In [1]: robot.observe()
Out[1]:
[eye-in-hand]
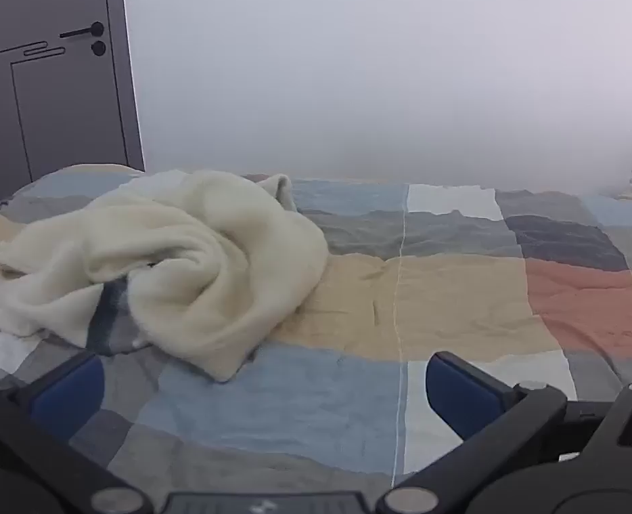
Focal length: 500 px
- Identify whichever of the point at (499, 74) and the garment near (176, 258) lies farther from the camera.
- The point at (499, 74).
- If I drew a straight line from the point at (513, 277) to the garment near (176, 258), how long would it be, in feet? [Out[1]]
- 1.4 ft.
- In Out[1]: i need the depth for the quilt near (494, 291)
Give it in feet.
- 2.1 ft.
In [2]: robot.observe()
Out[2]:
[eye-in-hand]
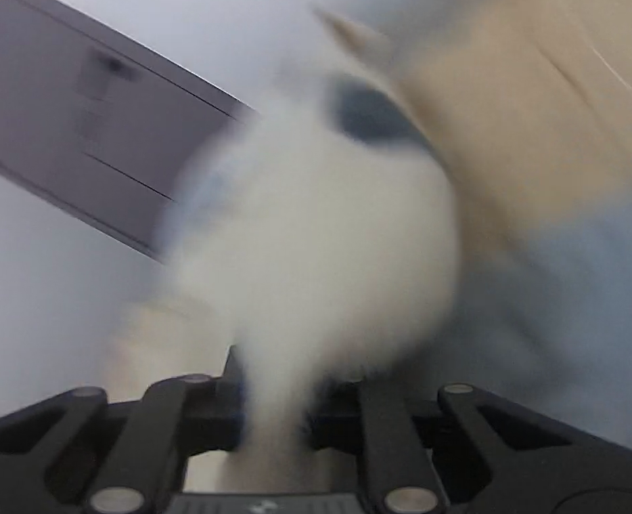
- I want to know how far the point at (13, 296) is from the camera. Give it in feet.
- 5.1 ft.
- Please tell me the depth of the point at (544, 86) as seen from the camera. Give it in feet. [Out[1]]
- 4.3 ft.
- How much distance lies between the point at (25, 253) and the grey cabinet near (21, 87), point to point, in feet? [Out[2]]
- 2.0 ft.
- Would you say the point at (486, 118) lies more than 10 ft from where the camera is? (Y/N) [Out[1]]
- N.
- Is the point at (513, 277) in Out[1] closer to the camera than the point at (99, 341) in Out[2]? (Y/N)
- Y.
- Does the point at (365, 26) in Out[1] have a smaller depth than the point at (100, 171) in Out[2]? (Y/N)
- Y.
